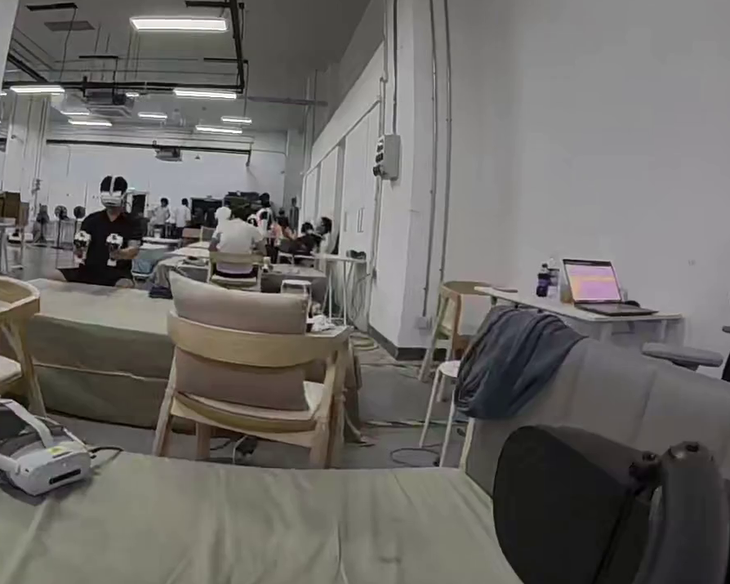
**Between point <239, 109> and point <0, 14>, which is at greater depth? Return JSON.**
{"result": "point <239, 109>"}

**Between point <522, 381> and point <420, 429>, which is at greater depth? Return JSON.**
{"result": "point <420, 429>"}

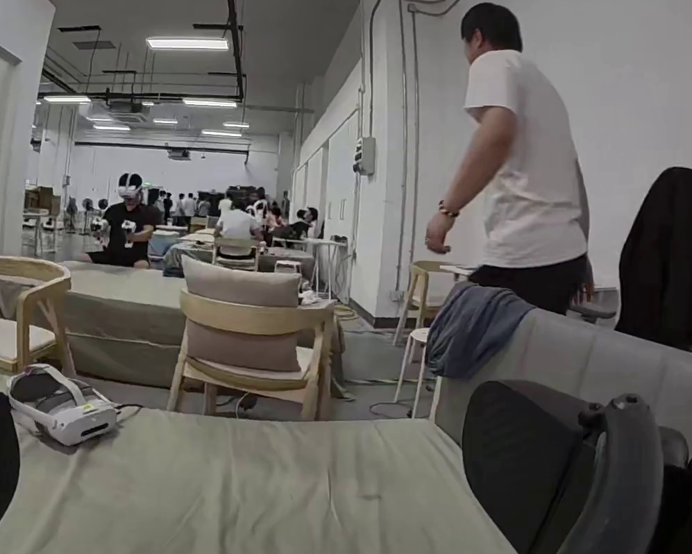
**Between point <409, 370> and point <239, 412>, which is at greater depth? Return JSON.**
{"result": "point <409, 370>"}

**Between point <162, 247> and point <524, 227>, which is at greater depth? Return JSON.**
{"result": "point <162, 247>"}

